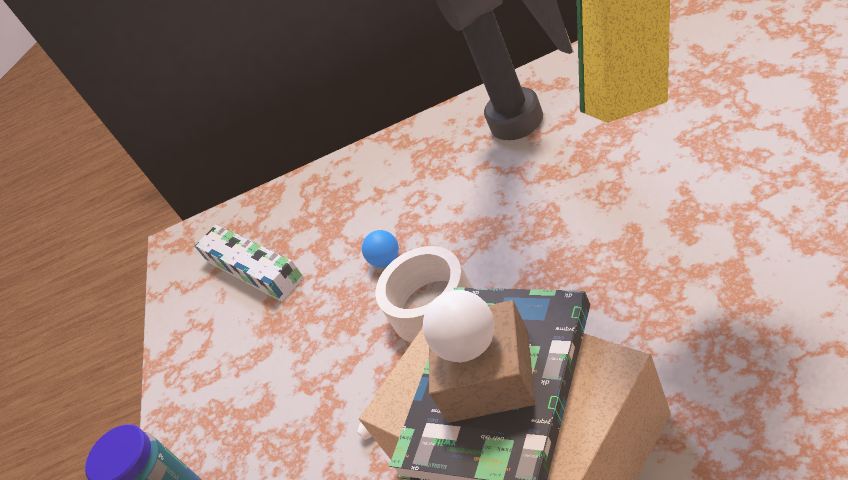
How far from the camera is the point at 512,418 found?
71.0 cm

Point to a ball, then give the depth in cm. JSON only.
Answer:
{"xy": [458, 326], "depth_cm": 66.8}

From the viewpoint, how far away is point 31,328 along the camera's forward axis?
2.592 metres

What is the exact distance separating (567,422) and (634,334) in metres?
0.182

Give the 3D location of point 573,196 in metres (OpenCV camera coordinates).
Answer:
(0.173, -0.050, 1.019)

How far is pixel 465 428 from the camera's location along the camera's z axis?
72.0 cm

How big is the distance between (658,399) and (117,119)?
0.937 metres

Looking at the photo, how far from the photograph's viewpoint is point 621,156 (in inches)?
40.71

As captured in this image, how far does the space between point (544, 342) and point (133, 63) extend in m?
0.824

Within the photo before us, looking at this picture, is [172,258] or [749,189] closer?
[749,189]

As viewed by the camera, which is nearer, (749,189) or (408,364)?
(408,364)

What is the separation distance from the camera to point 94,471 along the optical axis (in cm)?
79.9

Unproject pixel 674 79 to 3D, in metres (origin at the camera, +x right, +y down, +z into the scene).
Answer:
(0.311, -0.199, 1.090)

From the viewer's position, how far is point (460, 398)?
704 millimetres

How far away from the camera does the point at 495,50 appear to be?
41.14 inches

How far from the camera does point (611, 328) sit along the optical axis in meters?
0.877

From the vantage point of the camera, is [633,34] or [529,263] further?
[529,263]

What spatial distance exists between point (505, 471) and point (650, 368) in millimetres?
154
